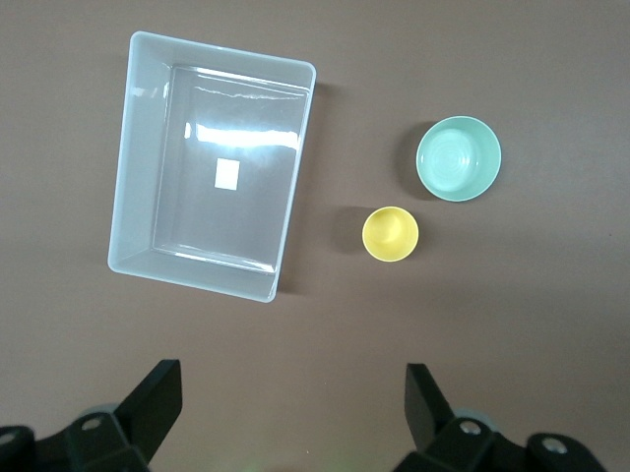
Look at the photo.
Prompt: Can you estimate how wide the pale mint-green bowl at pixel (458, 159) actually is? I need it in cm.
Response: Approximately 11.7 centimetres

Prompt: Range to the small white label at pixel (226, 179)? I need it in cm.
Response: Approximately 60.5 centimetres

